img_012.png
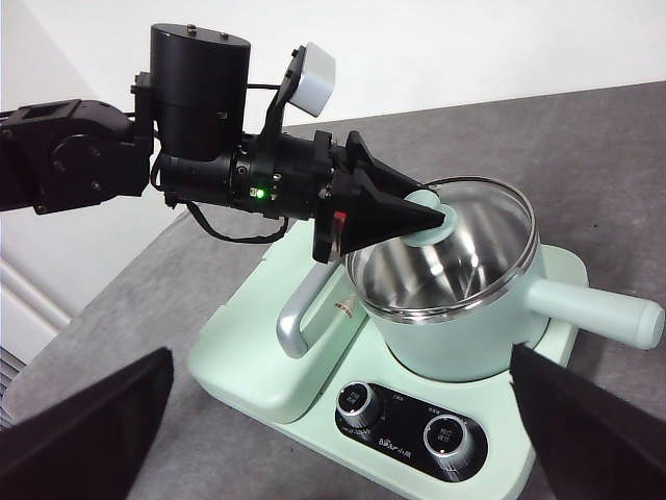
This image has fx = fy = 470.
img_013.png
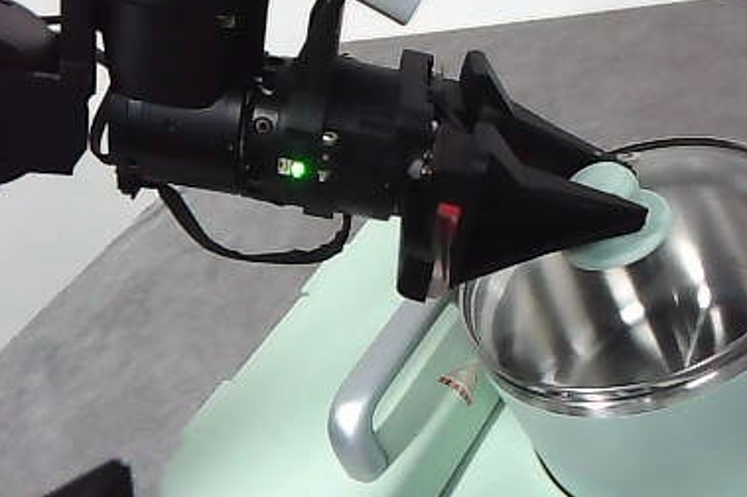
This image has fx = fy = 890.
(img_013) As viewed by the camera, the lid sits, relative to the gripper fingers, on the right.
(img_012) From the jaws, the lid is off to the right as seen in the photo.
